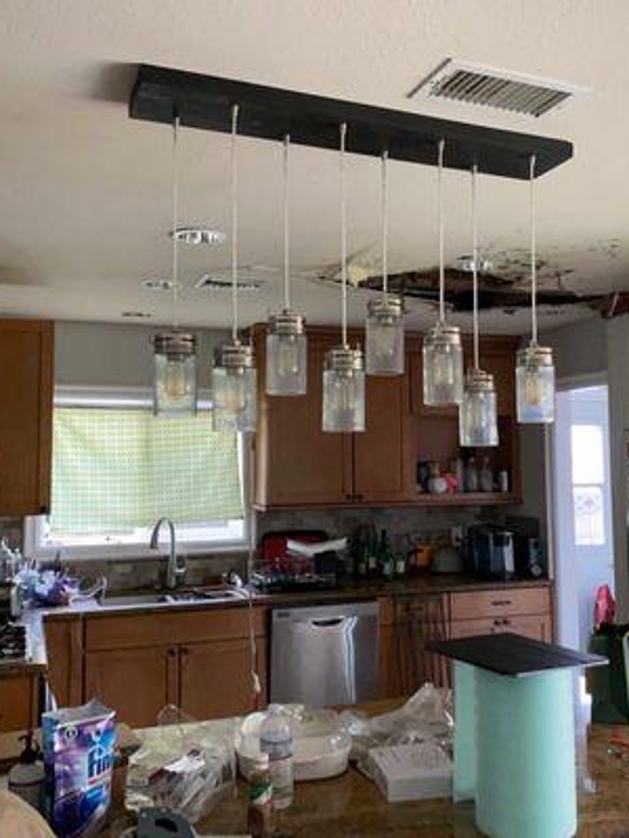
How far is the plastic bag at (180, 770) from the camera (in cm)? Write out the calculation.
Opposite edges: (125, 774), (235, 773)
Actual span: about 24.5 cm
Apparent span = sqrt((235 - 125)^2 + (774 - 773)^2) = 110 px
Focal length: about 770 px
Distance = focal length * actual span / apparent span = 770 * 24.5 / 110 = 171.5 cm
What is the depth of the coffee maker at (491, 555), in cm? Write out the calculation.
Opposite edges: (491, 525), (491, 578)
Actual span: about 31.7 cm
Apparent span = 578 - 525 = 53 px
Distance = focal length * actual span / apparent span = 770 * 31.7 / 53 = 460.5 cm
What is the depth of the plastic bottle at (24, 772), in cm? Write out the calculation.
Opposite edges: (32, 731), (29, 803)
Actual span: about 14.2 cm
Apparent span = sqrt((32 - 29)^2 + (803 - 731)^2) = 72 px
Distance = focal length * actual span / apparent span = 770 * 14.2 / 72 = 151.9 cm
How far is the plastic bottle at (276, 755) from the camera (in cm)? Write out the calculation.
Opposite edges: (277, 704), (276, 809)
Actual span: about 21.9 cm
Apparent span = sqrt((277 - 276)^2 + (809 - 704)^2) = 105 px
Distance = focal length * actual span / apparent span = 770 * 21.9 / 105 = 160.6 cm
